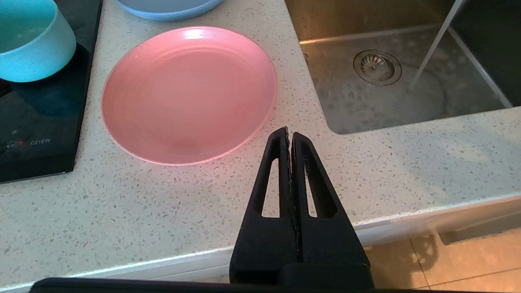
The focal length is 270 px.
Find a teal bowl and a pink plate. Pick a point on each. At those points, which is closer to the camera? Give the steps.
Teal bowl: pixel (38, 39), depth ≈ 31.0 cm
Pink plate: pixel (189, 98), depth ≈ 34.3 cm
Comparison: 31.0 < 34.3
Closer: teal bowl
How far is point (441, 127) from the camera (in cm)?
31.3
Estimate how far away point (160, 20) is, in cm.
39.3
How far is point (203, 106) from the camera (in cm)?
33.6
